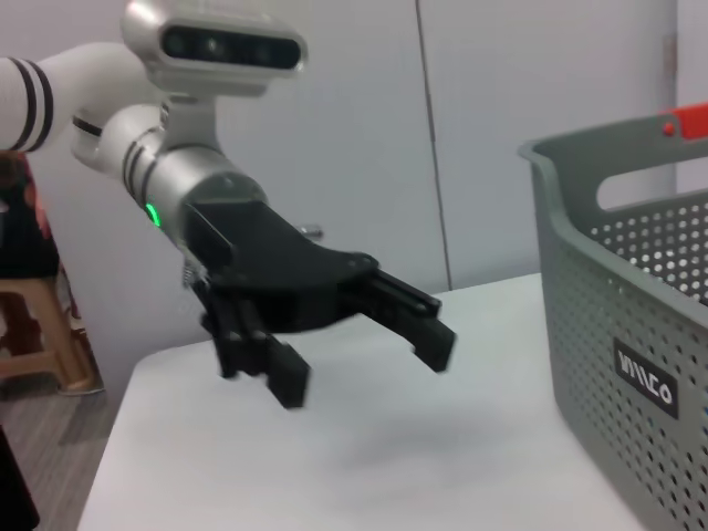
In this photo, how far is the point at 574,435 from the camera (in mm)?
470

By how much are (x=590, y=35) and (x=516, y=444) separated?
43.2 cm

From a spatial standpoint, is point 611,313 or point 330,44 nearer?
point 611,313

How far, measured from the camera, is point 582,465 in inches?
17.35

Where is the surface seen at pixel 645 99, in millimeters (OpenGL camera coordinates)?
(300, 179, -713)

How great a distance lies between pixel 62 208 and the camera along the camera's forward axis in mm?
674

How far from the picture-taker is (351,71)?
660 millimetres

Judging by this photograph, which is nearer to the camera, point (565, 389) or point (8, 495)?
point (565, 389)

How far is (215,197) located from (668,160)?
326 mm

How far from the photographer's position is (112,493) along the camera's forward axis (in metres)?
0.498

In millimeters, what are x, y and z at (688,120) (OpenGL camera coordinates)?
(235, 107, -485)

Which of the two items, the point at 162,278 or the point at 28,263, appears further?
the point at 28,263

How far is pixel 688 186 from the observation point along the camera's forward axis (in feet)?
2.466

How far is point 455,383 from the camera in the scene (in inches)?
21.96

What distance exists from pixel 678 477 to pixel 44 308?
7.393 ft

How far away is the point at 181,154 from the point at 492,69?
15.32 inches

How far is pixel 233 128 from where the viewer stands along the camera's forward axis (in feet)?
2.184

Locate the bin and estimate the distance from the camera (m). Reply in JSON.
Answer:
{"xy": [620, 288], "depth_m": 0.343}
